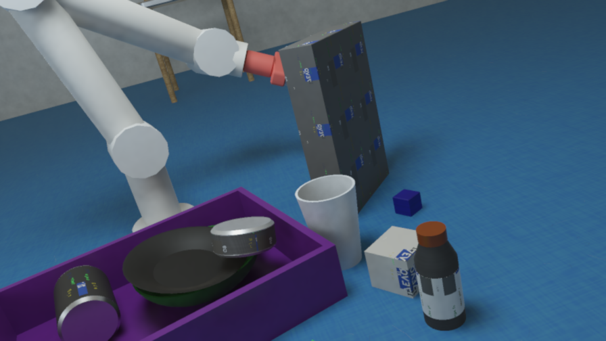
Between the cup seen at (333,214) and the cube seen at (407,202), the greater distance from the camera belongs to the cube.
From where the picture was taken, the plate seen at (178,262) is about 676 millimeters away.
Relative to the camera, the box seen at (393,262) sits at a depth of 565 millimeters.
Point (356,34) sits 805 millimeters from the camera.
The distance between the lens and point (30,330) is 700 millimeters.
Between point (340,198) and point (74,51), the more distant from the lens is point (74,51).
Compared with point (3,291), point (362,32) is farther from the lens by 150 millimeters.
